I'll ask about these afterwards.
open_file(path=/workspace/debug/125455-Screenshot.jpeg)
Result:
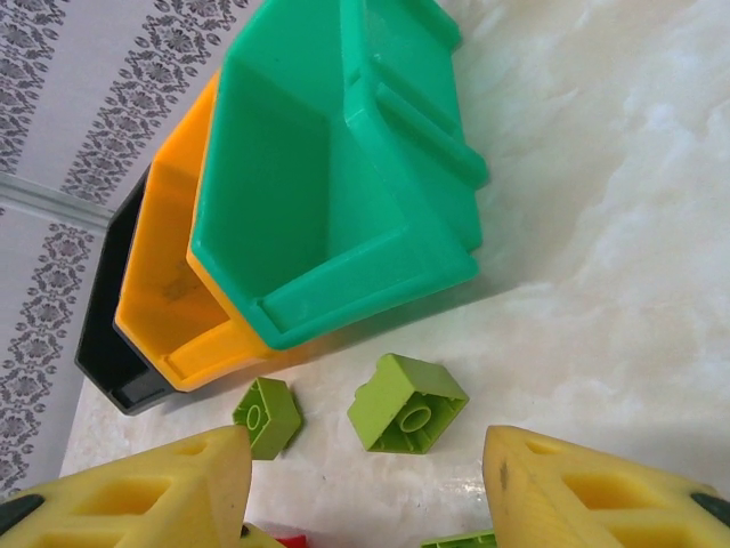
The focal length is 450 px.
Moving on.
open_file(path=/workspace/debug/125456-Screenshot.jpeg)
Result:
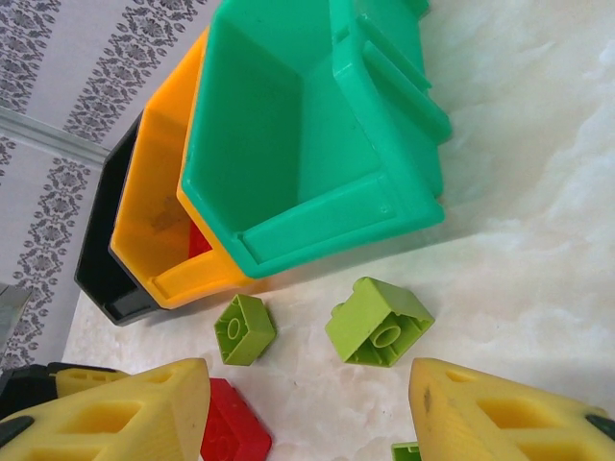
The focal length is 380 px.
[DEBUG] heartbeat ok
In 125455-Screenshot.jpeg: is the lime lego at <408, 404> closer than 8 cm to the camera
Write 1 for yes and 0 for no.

0

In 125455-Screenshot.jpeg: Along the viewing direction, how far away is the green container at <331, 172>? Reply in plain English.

Close to 28.8 cm.

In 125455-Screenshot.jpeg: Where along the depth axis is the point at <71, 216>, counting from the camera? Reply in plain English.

78.5 cm, roughly.

